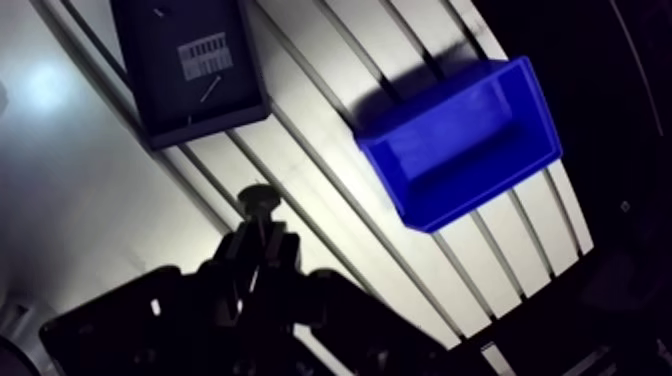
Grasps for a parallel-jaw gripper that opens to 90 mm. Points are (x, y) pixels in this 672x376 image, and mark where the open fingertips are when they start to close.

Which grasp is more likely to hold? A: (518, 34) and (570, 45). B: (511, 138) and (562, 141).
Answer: B

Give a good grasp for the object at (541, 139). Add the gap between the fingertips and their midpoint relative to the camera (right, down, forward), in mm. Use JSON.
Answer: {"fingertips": [[433, 80], [445, 110]], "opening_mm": 30, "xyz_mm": [95, -91, 322]}

